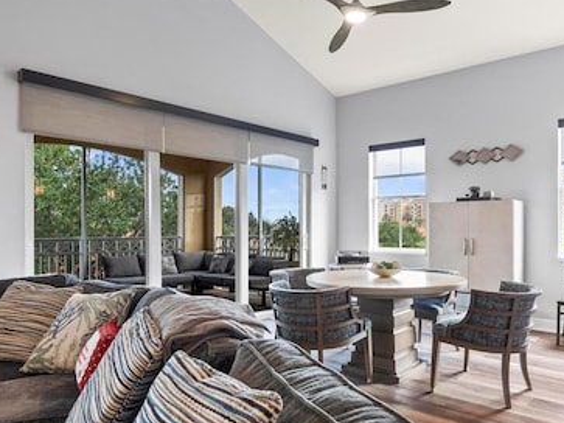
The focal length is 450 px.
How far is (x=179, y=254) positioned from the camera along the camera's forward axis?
6812 millimetres

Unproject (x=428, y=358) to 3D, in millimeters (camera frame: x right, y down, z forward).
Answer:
(1308, 1309, 3870)

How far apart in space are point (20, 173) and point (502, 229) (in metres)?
4.52

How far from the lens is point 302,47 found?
18.4 feet

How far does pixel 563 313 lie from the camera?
4.58m

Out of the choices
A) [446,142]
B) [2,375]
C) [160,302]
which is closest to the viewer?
[160,302]

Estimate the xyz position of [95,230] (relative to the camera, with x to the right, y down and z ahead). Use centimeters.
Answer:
(-203, 22, 518)

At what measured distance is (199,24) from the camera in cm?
484

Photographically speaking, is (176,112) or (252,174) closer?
(176,112)

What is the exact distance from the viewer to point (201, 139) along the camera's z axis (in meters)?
4.82

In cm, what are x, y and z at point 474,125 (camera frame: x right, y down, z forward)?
(237, -105, 534)

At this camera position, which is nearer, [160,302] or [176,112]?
[160,302]

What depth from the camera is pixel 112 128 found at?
415 centimetres

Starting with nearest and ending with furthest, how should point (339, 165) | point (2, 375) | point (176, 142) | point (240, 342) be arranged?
point (240, 342), point (2, 375), point (176, 142), point (339, 165)

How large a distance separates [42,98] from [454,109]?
4.43m

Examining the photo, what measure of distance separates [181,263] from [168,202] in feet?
3.99

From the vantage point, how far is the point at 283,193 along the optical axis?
5.91m

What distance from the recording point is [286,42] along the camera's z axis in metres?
5.61

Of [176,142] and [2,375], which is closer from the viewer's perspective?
[2,375]

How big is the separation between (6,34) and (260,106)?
8.47 ft

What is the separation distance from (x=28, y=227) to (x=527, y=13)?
4.89 meters

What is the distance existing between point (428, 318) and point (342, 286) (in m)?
0.95

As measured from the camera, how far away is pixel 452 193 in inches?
217
